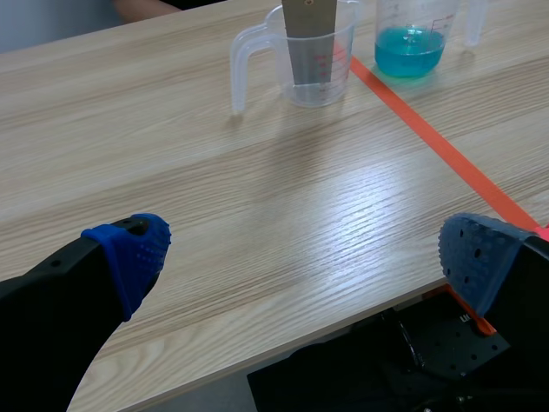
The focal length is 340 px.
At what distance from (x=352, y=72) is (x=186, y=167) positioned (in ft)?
0.784

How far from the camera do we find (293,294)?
0.249m

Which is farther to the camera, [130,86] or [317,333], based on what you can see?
[130,86]

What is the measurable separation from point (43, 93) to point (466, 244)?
548mm

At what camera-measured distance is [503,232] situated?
0.266 feet

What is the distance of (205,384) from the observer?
8.91 inches

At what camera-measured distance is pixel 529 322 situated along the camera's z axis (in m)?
0.076

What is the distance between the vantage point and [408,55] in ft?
1.251

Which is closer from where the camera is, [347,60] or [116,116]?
[347,60]

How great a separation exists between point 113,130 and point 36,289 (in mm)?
376

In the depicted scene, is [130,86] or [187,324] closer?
[187,324]

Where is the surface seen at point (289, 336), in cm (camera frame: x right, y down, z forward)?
(1.0, 8.9, 23.0)

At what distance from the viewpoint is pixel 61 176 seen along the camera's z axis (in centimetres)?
35.7

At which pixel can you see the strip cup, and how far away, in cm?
[310, 50], 32.4 cm

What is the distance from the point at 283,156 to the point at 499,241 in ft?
0.888

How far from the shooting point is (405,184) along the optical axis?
30.5 centimetres

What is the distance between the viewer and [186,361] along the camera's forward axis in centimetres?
22.6

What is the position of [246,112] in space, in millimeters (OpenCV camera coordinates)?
(-32, -107, 395)
